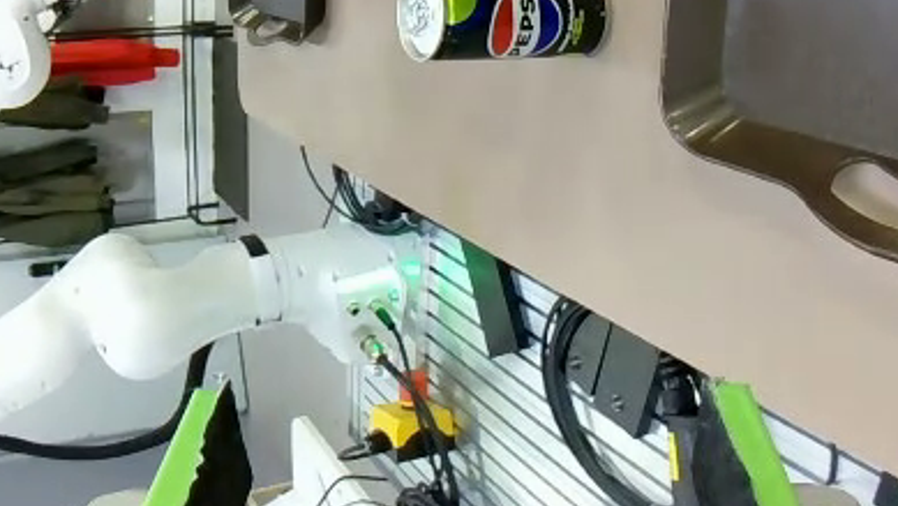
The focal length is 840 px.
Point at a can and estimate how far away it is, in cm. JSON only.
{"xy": [455, 12], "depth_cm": 42.3}
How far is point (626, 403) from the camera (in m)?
0.699
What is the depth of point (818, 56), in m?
0.357
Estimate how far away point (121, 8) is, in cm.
433.8
